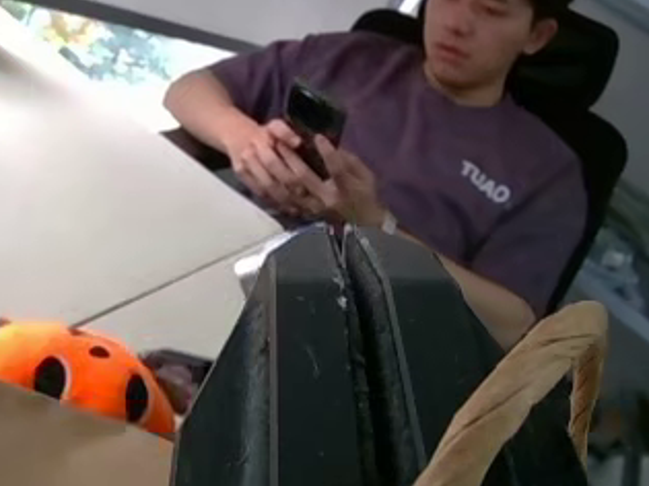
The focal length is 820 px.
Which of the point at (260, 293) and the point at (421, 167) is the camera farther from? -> point at (421, 167)
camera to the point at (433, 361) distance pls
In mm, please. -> 68
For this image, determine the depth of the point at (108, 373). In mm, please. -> 322
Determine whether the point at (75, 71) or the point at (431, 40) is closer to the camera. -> point at (75, 71)
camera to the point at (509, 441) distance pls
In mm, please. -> 65
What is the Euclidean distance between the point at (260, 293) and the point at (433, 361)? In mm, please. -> 20
